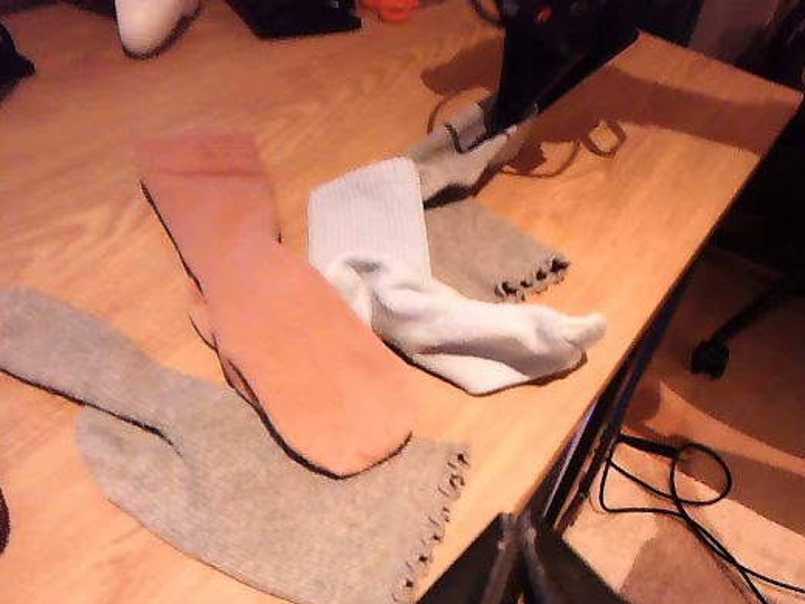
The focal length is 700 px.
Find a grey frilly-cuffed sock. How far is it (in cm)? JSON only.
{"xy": [180, 454], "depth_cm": 29.3}
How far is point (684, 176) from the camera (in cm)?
51.8
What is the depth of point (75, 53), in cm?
49.9
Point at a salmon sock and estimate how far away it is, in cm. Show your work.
Pixel: (329, 387)
Edge pixels: (207, 339), (311, 268)
Size in the image = sqrt((311 - 207)^2 + (339 - 268)^2) = 126 px
Physical size: about 5.7 cm
Depth = focal length * physical size / size in the image = 700 * 5.7 / 126 = 31.7 cm
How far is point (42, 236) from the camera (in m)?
0.37
